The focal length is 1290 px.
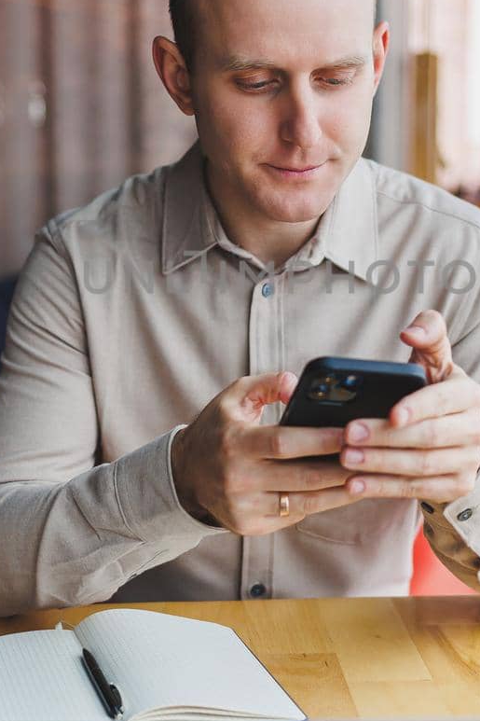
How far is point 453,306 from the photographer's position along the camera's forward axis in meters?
1.69

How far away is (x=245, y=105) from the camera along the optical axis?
1.56 metres

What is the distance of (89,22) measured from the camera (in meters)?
4.65

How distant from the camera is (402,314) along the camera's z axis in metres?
1.74

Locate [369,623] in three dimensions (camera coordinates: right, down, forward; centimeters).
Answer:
(14, 28, 142)

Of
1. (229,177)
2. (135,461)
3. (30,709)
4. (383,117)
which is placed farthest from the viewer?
(383,117)

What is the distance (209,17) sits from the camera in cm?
156

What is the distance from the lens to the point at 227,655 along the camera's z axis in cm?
123

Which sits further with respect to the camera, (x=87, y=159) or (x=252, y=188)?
(x=87, y=159)

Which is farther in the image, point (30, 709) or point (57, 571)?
point (57, 571)

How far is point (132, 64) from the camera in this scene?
4.61 m

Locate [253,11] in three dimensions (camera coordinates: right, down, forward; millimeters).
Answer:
(16, -415, 1508)

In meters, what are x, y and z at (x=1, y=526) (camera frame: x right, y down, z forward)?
(-0.27, 0.19, 1.48)

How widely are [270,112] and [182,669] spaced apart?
2.32 feet

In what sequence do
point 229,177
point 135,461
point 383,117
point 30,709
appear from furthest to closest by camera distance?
point 383,117, point 229,177, point 135,461, point 30,709

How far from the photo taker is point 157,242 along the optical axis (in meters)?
1.76

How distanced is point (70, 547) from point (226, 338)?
16.3 inches

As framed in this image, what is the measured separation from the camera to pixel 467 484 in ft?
4.24

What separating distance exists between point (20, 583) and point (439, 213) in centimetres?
76

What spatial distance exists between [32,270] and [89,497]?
44 centimetres

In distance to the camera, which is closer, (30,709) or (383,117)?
(30,709)

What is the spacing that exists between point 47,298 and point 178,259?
0.60 ft

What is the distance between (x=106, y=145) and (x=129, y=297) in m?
3.06
